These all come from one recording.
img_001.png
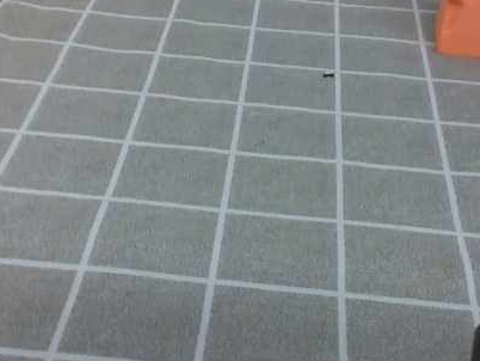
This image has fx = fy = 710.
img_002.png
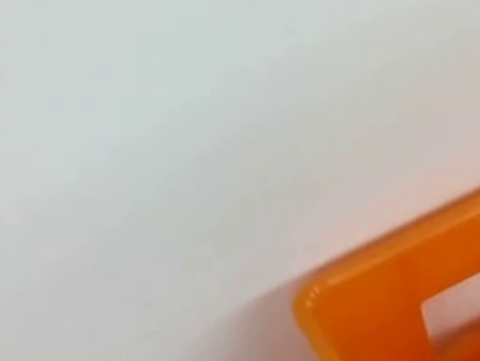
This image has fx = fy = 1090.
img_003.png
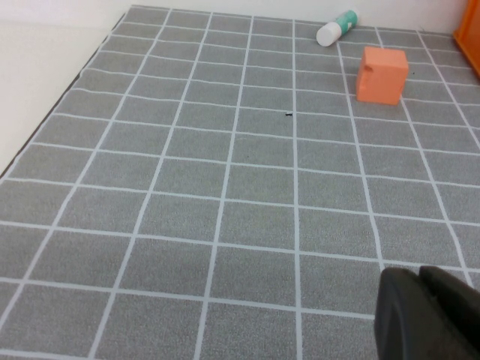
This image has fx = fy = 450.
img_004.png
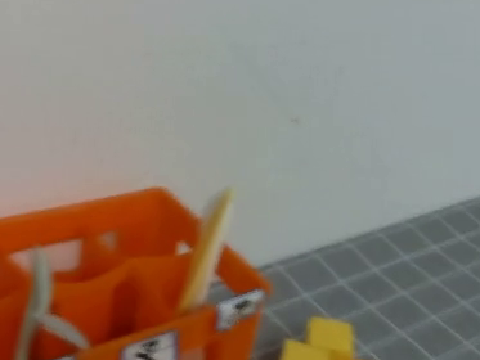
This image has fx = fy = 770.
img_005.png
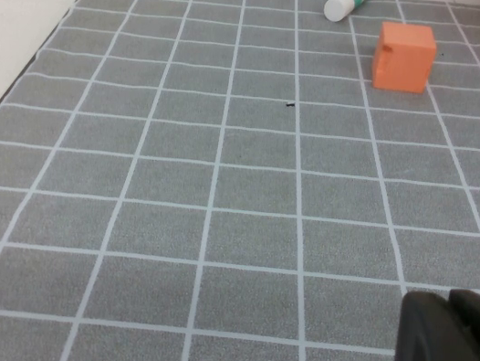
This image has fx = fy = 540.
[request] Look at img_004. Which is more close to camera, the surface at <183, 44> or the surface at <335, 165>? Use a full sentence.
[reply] When the surface at <183, 44> and the surface at <335, 165> are compared by distance to the camera, the closer is the surface at <183, 44>.
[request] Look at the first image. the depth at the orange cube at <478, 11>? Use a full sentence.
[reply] The camera sees the orange cube at <478, 11> at a depth of 0.396 m.
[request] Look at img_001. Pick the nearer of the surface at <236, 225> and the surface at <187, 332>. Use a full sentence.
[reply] Of the two, the surface at <236, 225> and the surface at <187, 332>, the one nearest the camera is the surface at <187, 332>.
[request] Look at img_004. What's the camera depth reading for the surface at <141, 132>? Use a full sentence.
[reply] The depth of the surface at <141, 132> is 0.569 m.
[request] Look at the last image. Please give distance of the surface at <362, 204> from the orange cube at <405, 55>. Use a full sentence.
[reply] The real-world distance between the surface at <362, 204> and the orange cube at <405, 55> is approximately 0.142 m.
